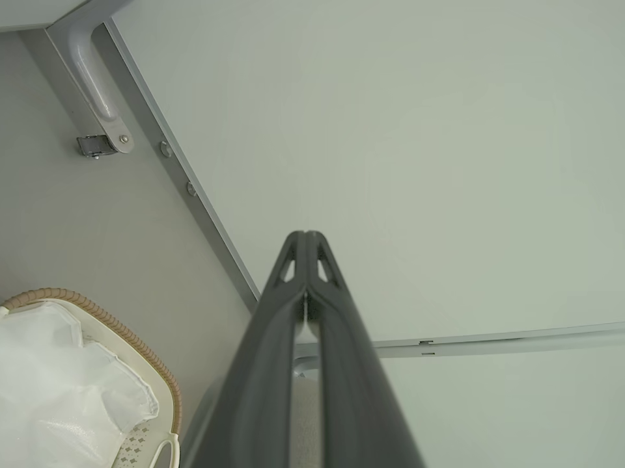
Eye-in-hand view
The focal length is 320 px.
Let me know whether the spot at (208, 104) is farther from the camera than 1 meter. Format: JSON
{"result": false}
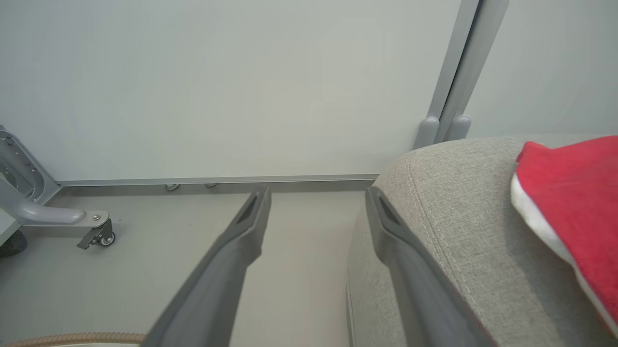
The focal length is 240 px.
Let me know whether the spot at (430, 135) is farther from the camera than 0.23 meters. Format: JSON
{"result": true}
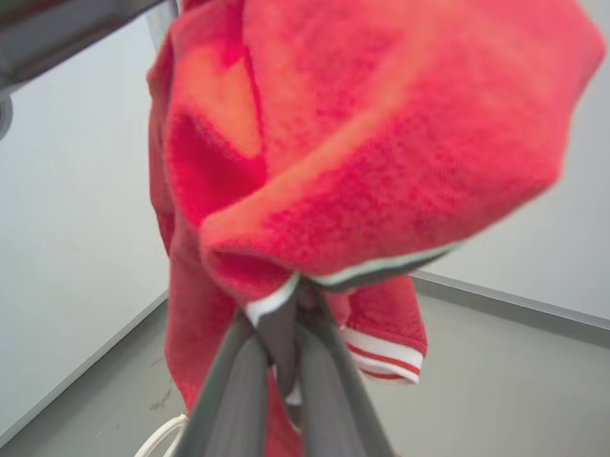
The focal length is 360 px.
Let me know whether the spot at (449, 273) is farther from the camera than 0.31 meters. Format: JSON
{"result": true}
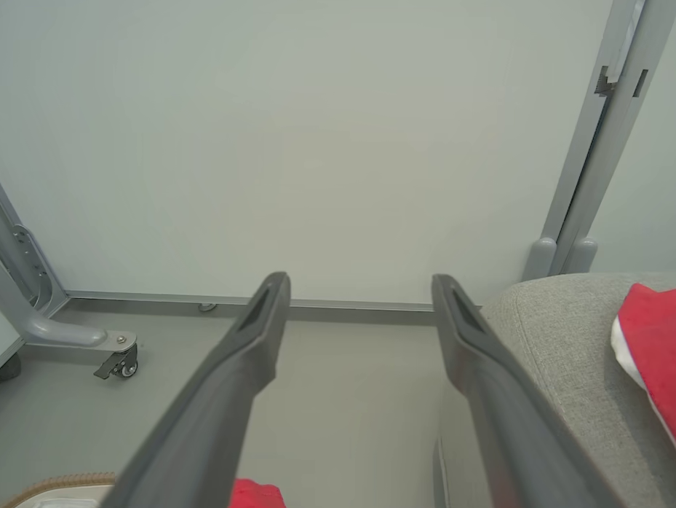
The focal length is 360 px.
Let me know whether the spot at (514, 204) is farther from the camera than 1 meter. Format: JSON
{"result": false}
